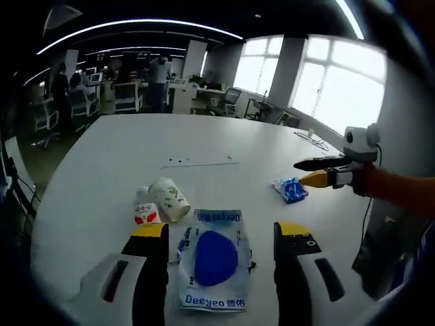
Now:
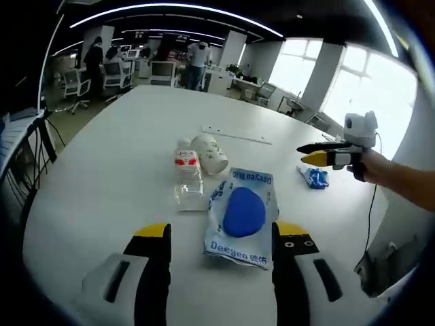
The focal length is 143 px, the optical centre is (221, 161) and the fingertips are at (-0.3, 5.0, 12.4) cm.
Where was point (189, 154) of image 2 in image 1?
[147, 209]
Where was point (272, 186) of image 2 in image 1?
[241, 223]
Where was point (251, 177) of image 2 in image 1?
[217, 217]
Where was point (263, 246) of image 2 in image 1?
[239, 288]
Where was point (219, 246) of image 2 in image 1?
[194, 299]
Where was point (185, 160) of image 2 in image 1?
[144, 217]
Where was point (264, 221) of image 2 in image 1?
[237, 263]
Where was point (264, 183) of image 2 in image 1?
[232, 221]
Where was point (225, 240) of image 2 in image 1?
[200, 291]
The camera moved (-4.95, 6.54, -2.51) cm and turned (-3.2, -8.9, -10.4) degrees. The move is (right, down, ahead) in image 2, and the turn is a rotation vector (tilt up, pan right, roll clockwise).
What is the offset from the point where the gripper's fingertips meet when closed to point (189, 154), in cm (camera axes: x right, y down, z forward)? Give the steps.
In image 1: (147, 209)
Lens distortion: too large to triangulate
Depth ≈ 28.1 cm
Right of the camera = (x − centre x) × depth / focal length = (189 − 221) × 28.1 / 143 = -6.3 cm
Down from the camera = (y − centre y) × depth / focal length = (154 − 161) × 28.1 / 143 = -1.4 cm
Offset = (right, down, depth) − fingertips = (-6.3, -1.4, 28.1) − (-0.3, 5.0, 12.4) = (-6.0, -6.4, 15.7) cm
If I closed now, would that point be between the fingertips? no
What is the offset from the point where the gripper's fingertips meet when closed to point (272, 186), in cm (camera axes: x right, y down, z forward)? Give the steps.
In image 1: (241, 223)
Lens distortion: too large to triangulate
Depth ≈ 29.8 cm
Right of the camera ≈ 11.2 cm
Down from the camera ≈ 5.5 cm
Offset = (right, down, depth) − fingertips = (11.2, 5.5, 29.8) − (-0.3, 5.0, 12.4) = (11.5, 0.5, 17.4) cm
If I closed now, would that point be between the fingertips? no
